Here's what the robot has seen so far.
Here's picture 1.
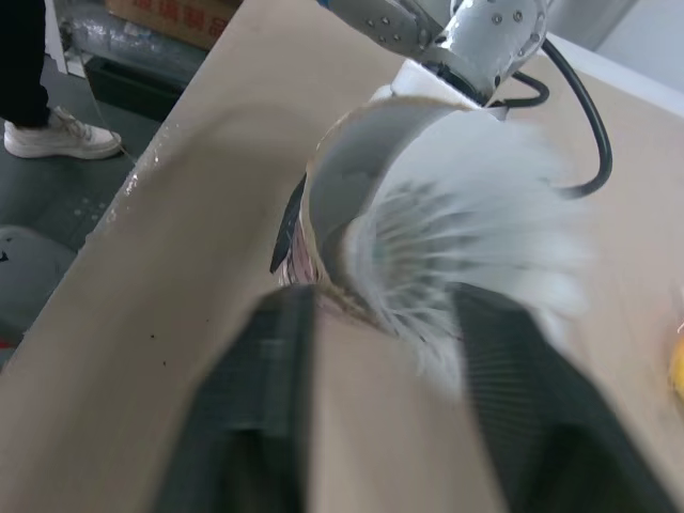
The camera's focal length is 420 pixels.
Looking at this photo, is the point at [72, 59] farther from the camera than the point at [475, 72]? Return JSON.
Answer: {"estimate": true}
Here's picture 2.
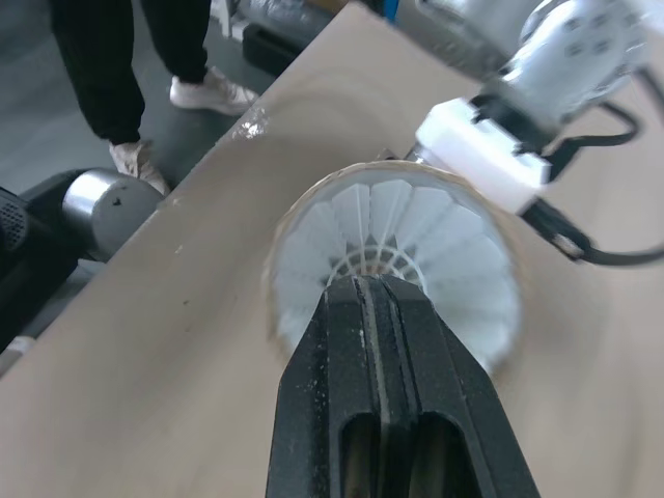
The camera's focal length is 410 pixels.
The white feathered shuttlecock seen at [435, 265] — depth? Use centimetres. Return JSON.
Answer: {"estimate_cm": 13.4}
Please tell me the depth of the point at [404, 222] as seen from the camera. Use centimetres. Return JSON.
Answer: {"estimate_cm": 13.3}
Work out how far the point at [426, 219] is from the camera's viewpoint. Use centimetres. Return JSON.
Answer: {"estimate_cm": 13.3}
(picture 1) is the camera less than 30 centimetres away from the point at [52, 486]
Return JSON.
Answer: {"estimate": true}
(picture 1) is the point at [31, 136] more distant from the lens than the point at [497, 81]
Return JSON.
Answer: {"estimate": true}
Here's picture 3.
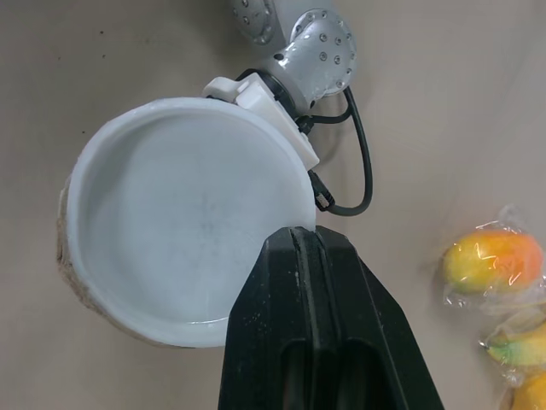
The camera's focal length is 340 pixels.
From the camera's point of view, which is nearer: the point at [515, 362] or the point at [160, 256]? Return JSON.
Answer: {"estimate": "point at [160, 256]"}
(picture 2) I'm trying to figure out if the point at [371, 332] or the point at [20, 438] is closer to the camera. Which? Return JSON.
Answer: {"estimate": "point at [371, 332]"}
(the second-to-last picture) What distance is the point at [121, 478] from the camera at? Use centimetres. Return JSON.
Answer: {"estimate_cm": 17.9}
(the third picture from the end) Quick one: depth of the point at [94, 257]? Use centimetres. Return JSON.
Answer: {"estimate_cm": 20.9}
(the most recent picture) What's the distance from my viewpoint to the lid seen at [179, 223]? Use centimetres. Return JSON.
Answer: {"estimate_cm": 10.5}
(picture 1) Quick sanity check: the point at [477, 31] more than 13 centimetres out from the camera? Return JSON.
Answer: {"estimate": true}
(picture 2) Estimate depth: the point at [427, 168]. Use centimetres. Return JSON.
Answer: {"estimate_cm": 12.9}
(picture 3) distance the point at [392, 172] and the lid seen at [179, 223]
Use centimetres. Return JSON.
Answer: {"estimate_cm": 24.4}
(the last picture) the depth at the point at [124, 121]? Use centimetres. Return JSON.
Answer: {"estimate_cm": 8.5}
